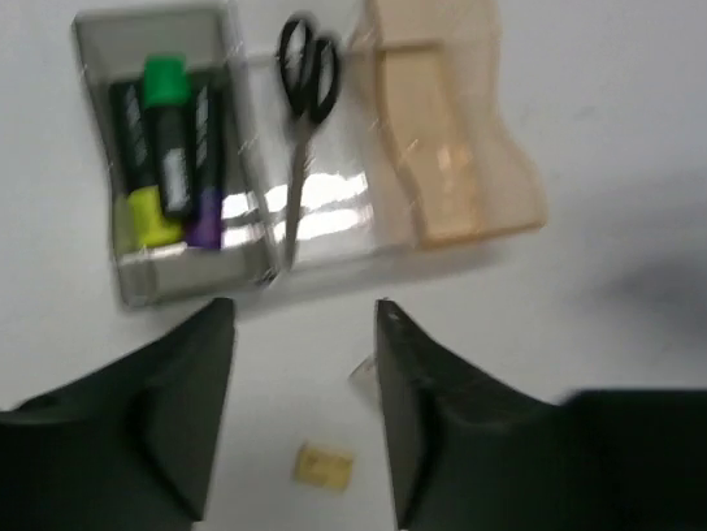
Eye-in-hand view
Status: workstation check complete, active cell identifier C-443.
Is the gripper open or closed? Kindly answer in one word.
Open

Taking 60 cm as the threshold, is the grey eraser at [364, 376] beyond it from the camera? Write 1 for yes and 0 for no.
0

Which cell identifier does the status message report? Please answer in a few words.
Cell identifier C-443

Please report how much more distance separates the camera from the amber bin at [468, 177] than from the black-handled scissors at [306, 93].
approx. 6.1 cm

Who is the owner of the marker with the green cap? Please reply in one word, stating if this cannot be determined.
Unknown

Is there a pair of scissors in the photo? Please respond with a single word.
Yes

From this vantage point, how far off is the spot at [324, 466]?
approx. 31.3 cm

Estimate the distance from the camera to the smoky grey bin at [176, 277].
approx. 31.6 cm

